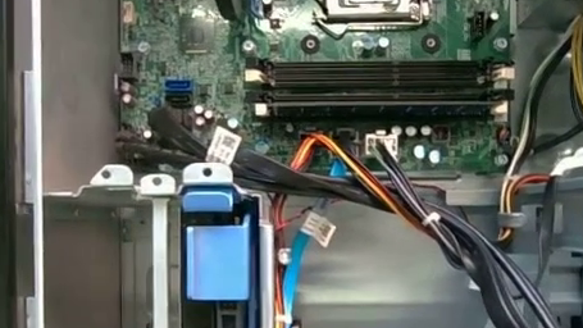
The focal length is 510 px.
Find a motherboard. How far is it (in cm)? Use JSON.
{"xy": [278, 28], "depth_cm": 31.7}
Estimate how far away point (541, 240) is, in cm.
25.2
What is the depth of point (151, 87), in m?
0.319
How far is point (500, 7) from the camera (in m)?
0.315
